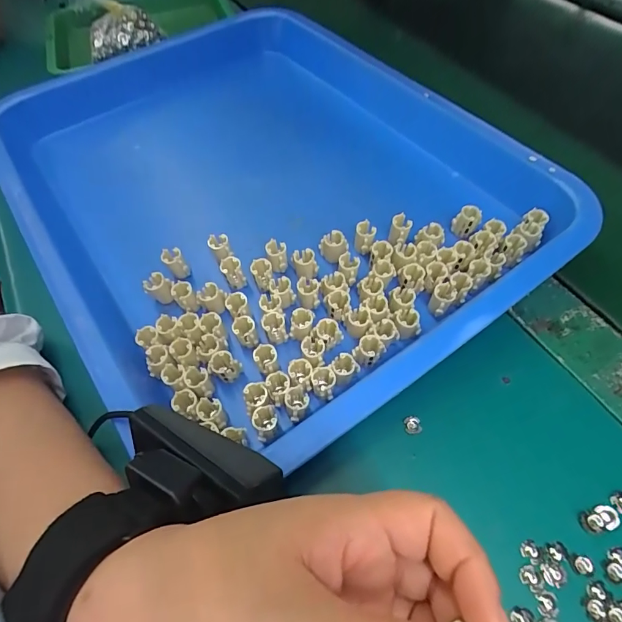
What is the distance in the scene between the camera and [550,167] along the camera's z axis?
308mm

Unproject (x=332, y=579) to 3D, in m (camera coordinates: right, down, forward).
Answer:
(0.007, 0.083, 0.131)

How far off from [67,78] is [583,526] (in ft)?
1.832

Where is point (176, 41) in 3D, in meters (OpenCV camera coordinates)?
(-0.141, -0.283, 0.445)

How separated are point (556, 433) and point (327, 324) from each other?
0.148m

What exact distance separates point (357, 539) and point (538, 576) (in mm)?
132

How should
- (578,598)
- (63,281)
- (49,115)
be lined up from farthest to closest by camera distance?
(49,115) → (63,281) → (578,598)

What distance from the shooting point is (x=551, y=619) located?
0.653ft

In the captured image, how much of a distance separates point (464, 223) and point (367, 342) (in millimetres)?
124

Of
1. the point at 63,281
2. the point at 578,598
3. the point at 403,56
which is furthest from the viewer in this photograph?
the point at 403,56

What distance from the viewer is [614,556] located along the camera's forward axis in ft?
0.690

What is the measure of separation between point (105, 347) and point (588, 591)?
0.291 meters

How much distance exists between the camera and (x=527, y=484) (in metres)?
0.233

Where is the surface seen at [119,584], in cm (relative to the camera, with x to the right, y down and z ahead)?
(-5.9, 8.4, 12.9)

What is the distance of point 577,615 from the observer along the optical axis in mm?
199

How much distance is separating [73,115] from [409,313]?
39.2 centimetres

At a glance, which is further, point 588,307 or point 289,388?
point 588,307

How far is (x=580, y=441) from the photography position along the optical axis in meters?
0.242

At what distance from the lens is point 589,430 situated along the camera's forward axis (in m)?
0.244

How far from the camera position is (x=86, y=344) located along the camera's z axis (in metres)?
0.261

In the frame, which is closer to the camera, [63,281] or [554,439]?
[554,439]

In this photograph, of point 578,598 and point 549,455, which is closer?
point 578,598

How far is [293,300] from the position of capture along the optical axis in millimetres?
283
